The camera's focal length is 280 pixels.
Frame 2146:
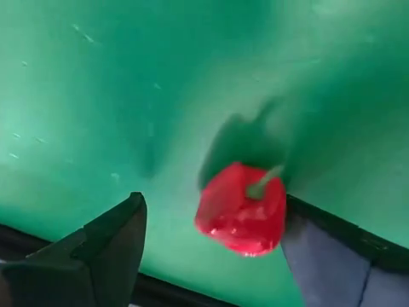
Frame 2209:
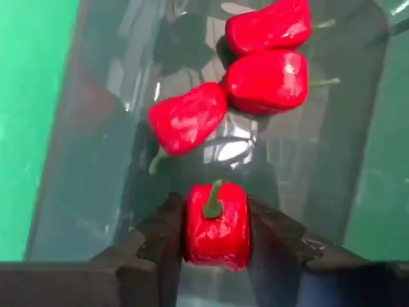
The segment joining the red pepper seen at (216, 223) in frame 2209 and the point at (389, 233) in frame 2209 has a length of 12.7 cm.
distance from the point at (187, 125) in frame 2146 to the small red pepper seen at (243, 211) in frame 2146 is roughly 3.6 cm
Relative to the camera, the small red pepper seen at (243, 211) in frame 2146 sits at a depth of 9.2 cm.
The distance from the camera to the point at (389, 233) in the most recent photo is 16.1 cm.
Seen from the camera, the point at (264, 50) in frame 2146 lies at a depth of 8.4 cm.
